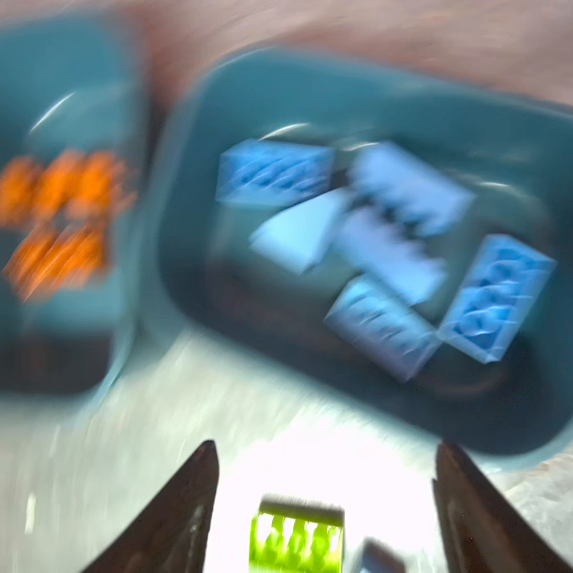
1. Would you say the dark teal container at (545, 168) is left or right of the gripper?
right
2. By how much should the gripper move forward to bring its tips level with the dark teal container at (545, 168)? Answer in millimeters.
~127 mm
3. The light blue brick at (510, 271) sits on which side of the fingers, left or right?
right
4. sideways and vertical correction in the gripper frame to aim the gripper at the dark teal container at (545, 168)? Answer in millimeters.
right: 130 mm, up: 58 mm
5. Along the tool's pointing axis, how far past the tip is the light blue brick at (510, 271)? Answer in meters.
~0.109 m
